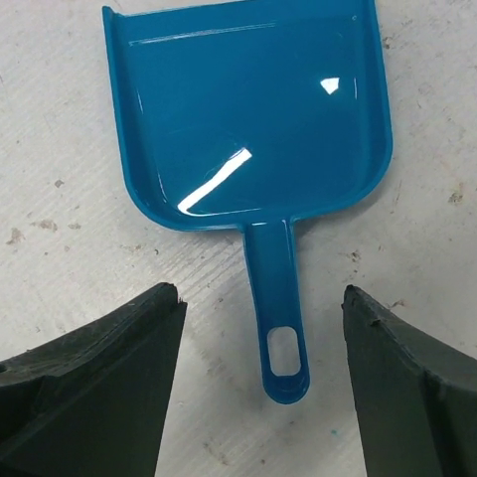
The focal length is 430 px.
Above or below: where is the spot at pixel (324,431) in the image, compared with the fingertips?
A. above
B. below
B
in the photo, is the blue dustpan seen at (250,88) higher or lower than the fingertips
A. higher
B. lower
A
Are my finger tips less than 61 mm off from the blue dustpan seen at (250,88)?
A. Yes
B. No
B
